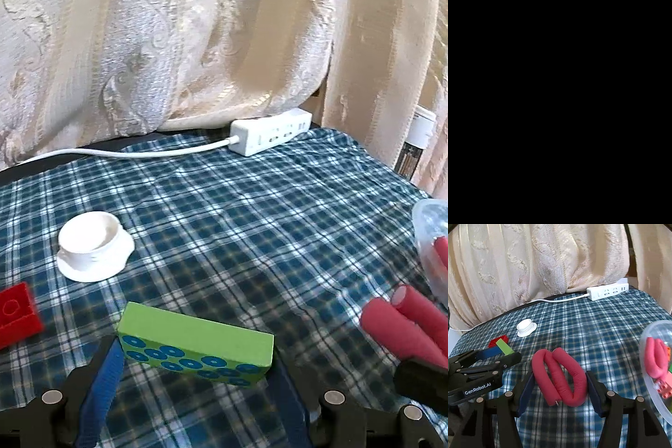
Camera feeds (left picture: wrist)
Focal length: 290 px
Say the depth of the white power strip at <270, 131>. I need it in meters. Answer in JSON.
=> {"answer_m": 0.395}
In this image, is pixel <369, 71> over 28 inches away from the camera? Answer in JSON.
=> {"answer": false}
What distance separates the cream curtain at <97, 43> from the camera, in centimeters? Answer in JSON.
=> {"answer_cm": 24.4}
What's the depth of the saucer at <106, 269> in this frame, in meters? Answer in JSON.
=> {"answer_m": 0.197}
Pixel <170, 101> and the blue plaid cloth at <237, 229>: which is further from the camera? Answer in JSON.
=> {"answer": "pixel <170, 101>"}
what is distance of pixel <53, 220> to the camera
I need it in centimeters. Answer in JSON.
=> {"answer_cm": 24.2}
